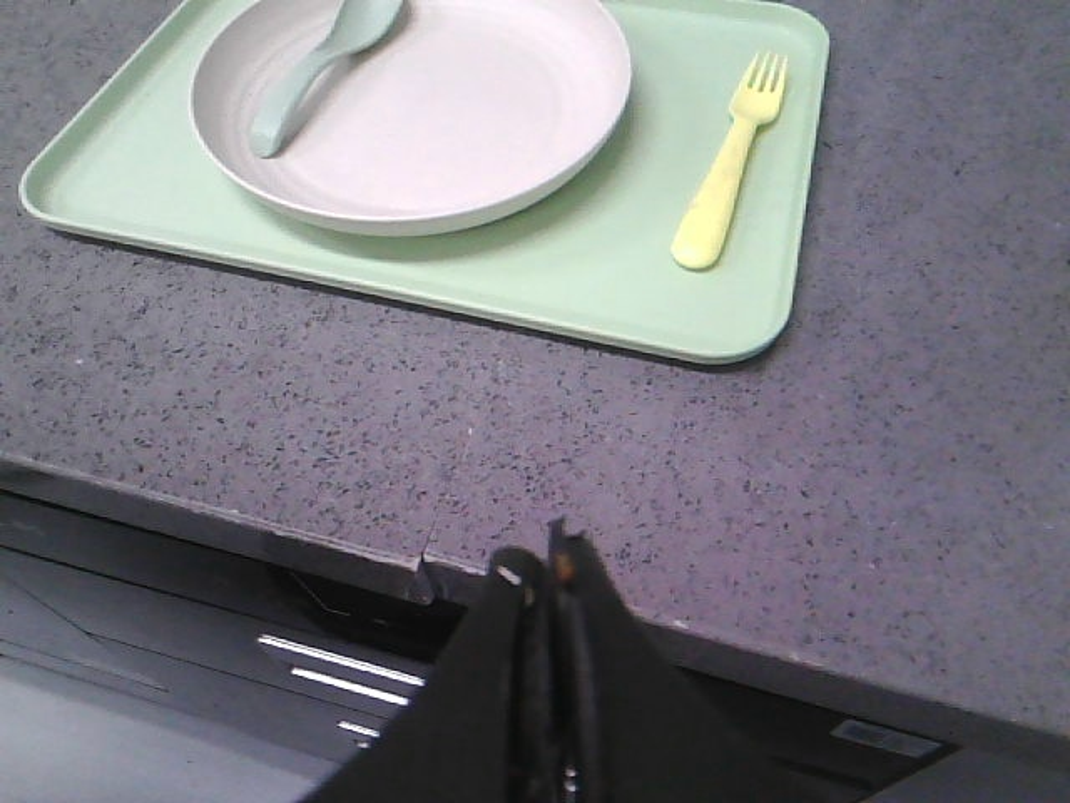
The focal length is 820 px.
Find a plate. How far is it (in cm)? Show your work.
Location: (437, 132)
Endpoints: (193, 117), (617, 117)
Size in the image = 617 - 193 = 424 px
Real size ≈ 20.9 cm
Depth = focal length × real size / size in the image = 820 × 20.9 / 424 = 40.4 cm
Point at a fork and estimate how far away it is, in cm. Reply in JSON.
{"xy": [759, 92], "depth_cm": 44.3}
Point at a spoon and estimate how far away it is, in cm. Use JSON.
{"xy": [358, 29], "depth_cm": 47.1}
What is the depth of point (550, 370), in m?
0.350
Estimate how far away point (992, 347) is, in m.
0.350
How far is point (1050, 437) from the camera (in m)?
0.324
